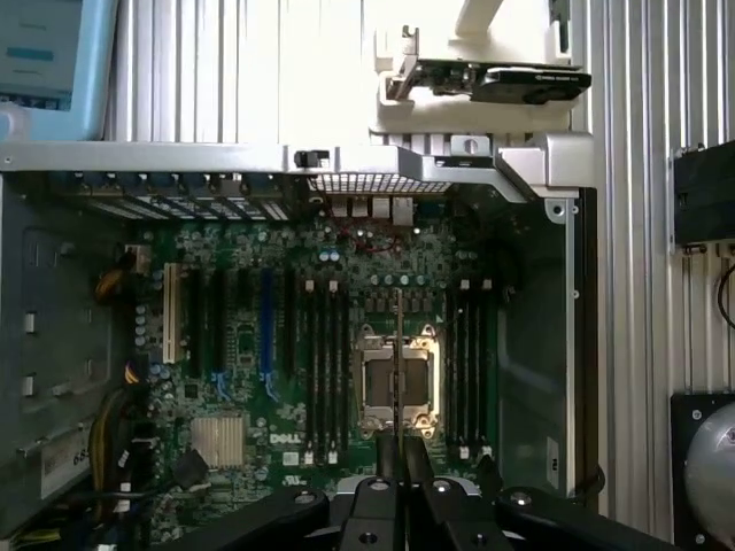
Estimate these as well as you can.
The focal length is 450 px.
The segment joining the CPU socket seen at (370,386) and the spot at pixel (121,410) has a length of 0.199 m.
The spot at pixel (602,526) lies at a distance from the spot at pixel (428,208) of about 0.344 m.
distance from the spot at pixel (30,361) to the spot at pixel (409,423) is roughly 0.289 m
In this image, the depth of the spot at pixel (227,153) is roughly 0.256 m.
The distance of the spot at pixel (144,55) from the spot at pixel (227,153) is about 0.250 m.
Comparing the spot at pixel (121,410) with the CPU socket seen at (370,386), the object at greater depth is the CPU socket seen at (370,386).
As for the spot at pixel (144,55) and the spot at pixel (602,526), the farther away is the spot at pixel (144,55).
Checking the spot at pixel (409,423) against the spot at pixel (30,361), the one with less depth is the spot at pixel (30,361).
